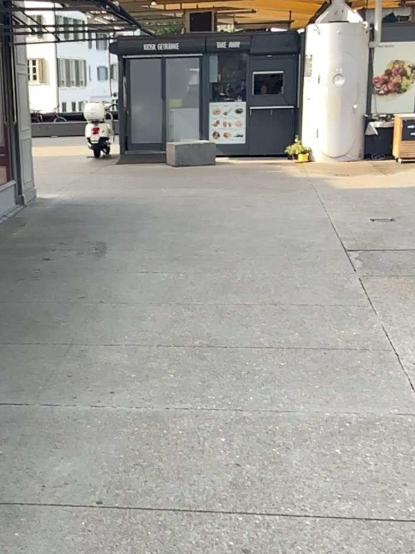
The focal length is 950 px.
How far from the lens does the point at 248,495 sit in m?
3.49

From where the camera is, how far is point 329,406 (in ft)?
14.7

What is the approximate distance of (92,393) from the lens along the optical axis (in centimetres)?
462

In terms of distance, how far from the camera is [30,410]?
436 cm

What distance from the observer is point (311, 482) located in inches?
142

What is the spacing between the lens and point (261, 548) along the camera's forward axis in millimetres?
3075
